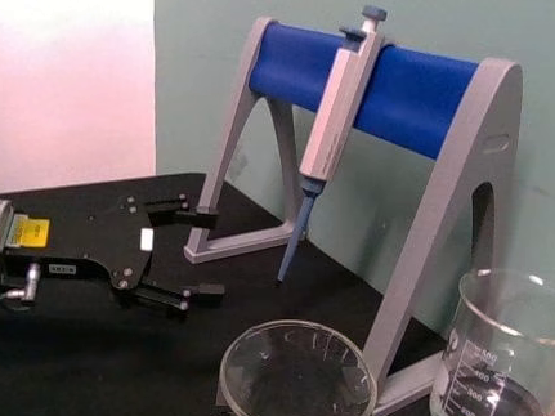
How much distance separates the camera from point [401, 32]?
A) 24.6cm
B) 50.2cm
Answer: B
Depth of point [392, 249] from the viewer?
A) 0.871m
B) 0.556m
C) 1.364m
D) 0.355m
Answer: B
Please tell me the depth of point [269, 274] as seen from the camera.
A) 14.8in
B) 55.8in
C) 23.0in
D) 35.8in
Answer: C
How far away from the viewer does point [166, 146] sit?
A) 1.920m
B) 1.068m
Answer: B
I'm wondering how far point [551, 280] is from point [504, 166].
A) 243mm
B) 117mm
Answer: B
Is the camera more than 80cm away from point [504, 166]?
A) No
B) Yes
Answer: A
